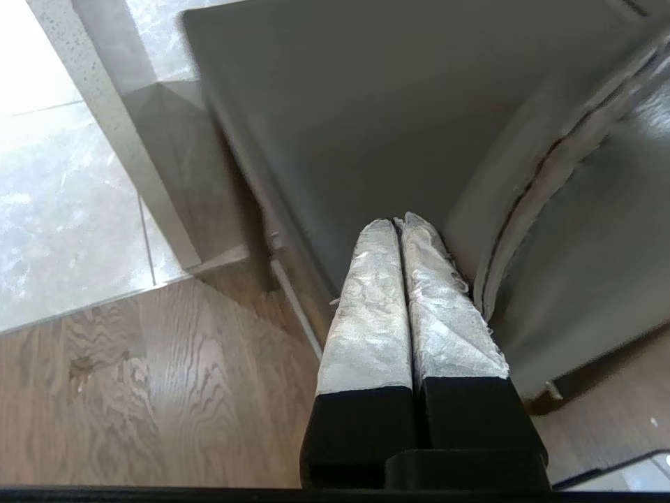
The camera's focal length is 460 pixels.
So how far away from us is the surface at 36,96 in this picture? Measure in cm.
about 121.9 centimetres
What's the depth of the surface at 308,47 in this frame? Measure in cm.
about 40.6 centimetres
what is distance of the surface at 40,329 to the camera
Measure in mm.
about 879 millimetres
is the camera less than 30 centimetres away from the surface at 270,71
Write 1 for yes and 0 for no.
0
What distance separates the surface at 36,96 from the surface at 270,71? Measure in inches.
about 44.4 inches
